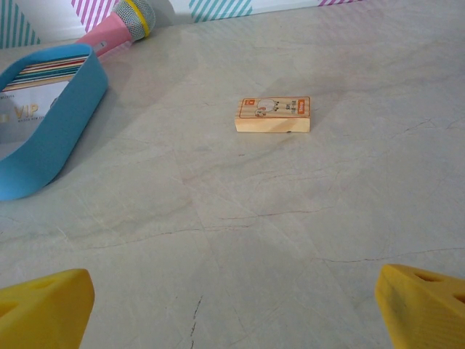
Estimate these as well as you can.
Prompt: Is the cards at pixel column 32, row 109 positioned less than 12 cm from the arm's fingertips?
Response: no

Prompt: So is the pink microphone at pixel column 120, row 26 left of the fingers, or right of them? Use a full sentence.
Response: In this image, the pink microphone at pixel column 120, row 26 sits on the gripper's left.

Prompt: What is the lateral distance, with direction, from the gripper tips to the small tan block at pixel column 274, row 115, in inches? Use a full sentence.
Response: For the fingers to line up with the small tan block at pixel column 274, row 115, the hand should shift 1.3 in to the right.

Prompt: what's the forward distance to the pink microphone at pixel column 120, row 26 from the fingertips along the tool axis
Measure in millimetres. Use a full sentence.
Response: The forward distance from the fingertips along the tool axis to the pink microphone at pixel column 120, row 26 is 347 mm.

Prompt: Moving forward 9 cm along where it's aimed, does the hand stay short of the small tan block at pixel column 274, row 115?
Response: yes

